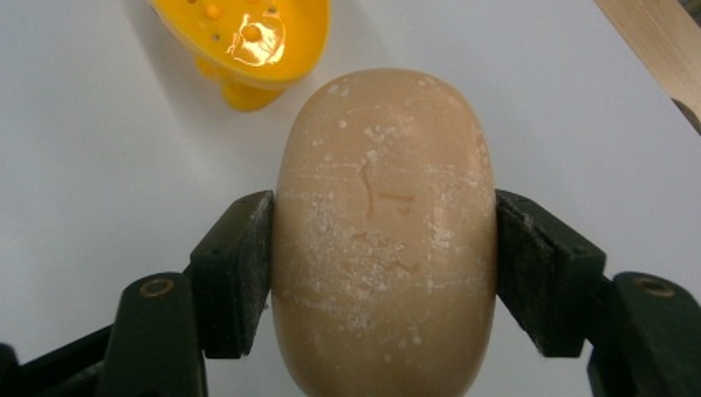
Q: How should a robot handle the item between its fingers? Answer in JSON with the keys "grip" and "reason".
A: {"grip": "hold it by its two long sides with firm, even pressure", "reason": "its smooth, rounded surface could slip out of the fingers"}
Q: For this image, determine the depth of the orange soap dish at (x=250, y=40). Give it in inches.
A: 5.7
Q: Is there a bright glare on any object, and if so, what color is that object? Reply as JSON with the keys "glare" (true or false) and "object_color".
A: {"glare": true, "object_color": "yellow-orange"}
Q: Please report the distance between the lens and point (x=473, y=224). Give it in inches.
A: 3.1
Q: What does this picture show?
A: A worn, tan, rounded bar that looks like soap is held between two dark gripper fingers above a white surface, with part of a glossy yellow-orange dish and a wooden object at the edges.
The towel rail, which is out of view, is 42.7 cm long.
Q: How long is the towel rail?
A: 42.7 cm
